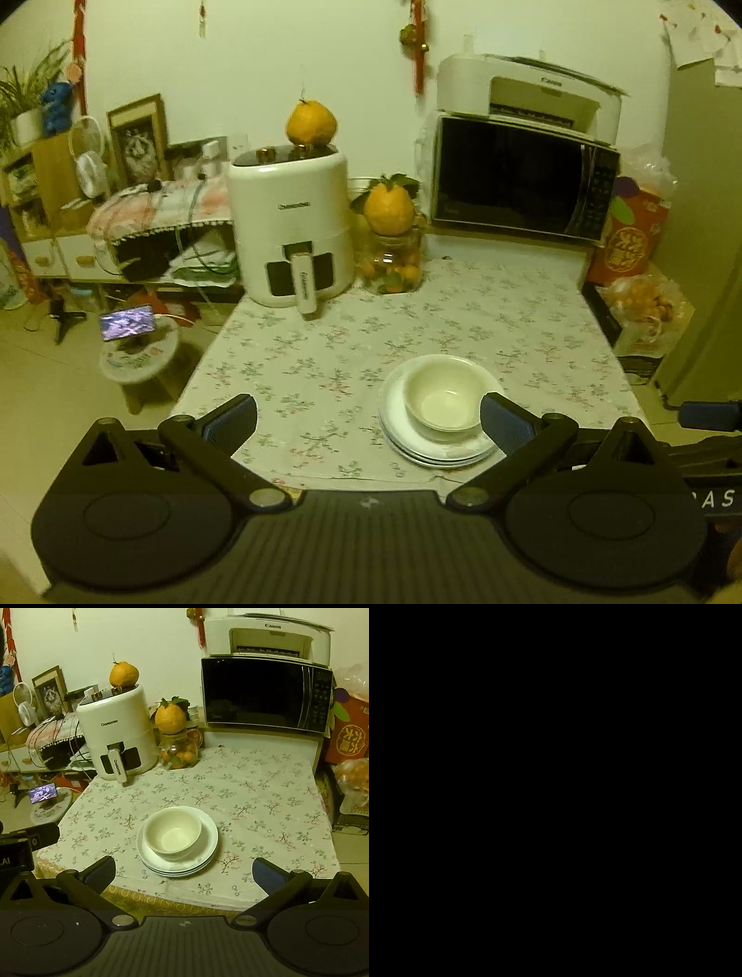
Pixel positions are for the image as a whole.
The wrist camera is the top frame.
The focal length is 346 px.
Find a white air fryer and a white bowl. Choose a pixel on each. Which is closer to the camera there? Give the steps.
White air fryer: at (291, 223), depth ≈ 57.9 cm
White bowl: at (443, 393), depth ≈ 45.6 cm
Comparison: 45.6 < 57.9
Closer: white bowl
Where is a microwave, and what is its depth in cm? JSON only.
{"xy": [525, 179], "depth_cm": 66.4}
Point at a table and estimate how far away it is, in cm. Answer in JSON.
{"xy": [533, 316], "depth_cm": 67.1}
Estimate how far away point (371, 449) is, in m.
0.433
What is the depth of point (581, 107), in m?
0.581
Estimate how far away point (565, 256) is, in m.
0.809
